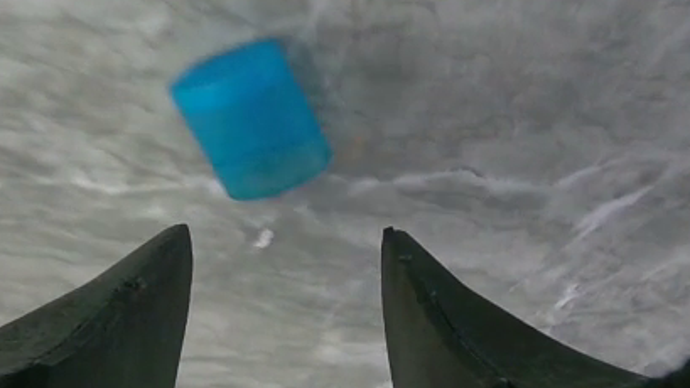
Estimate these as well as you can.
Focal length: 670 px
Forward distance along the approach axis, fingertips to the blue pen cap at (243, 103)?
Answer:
Around 0.018 meters.
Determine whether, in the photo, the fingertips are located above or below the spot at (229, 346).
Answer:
Above.
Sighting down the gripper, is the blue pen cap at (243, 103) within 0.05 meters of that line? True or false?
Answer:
True.
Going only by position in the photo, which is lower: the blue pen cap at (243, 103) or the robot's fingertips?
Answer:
The robot's fingertips.
